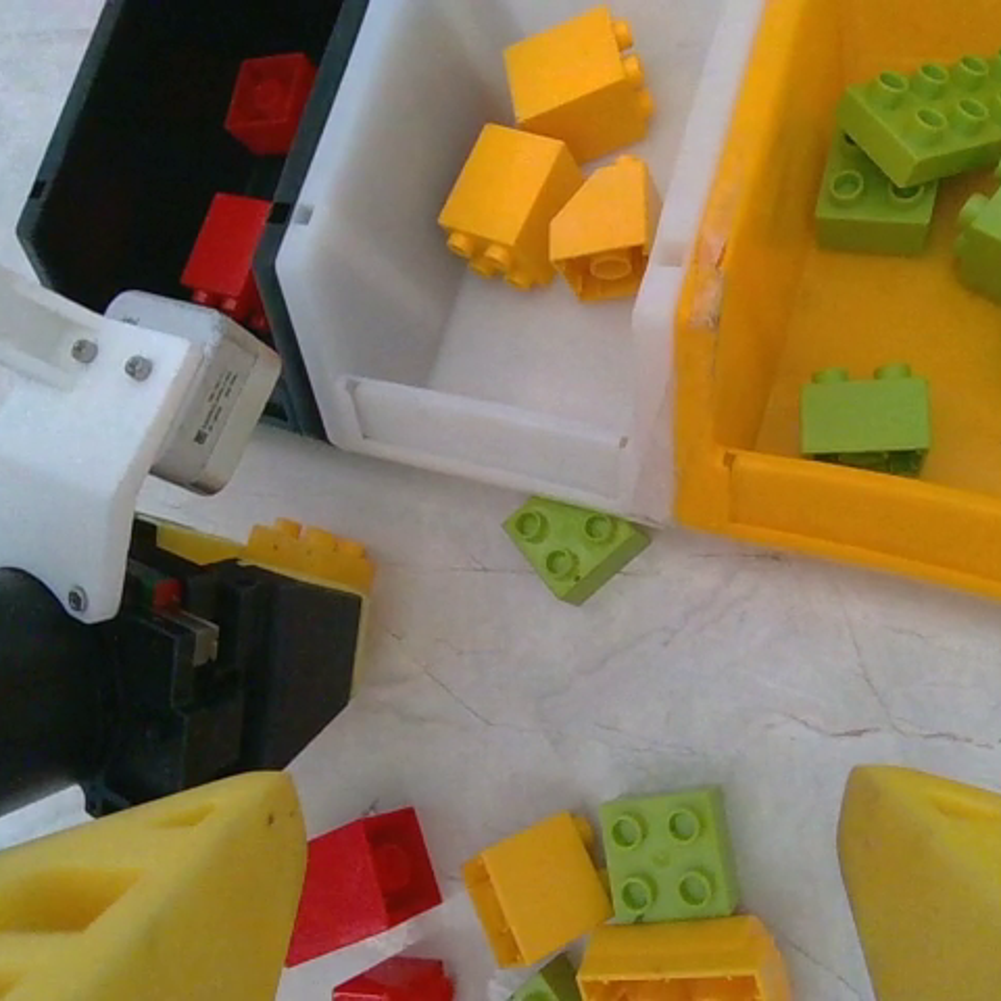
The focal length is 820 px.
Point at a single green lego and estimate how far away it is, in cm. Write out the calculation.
Pixel: (576, 549)
Edge pixels: (543, 497), (612, 576)
Size in the image = √((612 − 543)² + (576 − 497)²) = 105 px
Physical size ≈ 3.2 cm
Distance = focal length × physical size ÷ size in the image = 820 × 3.2 ÷ 105 = 25.0 cm
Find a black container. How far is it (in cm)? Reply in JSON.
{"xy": [149, 126], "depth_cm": 30.9}
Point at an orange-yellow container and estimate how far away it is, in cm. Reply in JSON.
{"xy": [920, 532], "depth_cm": 19.5}
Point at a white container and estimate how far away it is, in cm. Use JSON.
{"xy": [461, 428], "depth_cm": 24.6}
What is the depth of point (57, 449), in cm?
17.4
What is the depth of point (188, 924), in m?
0.067
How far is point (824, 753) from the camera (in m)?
0.229
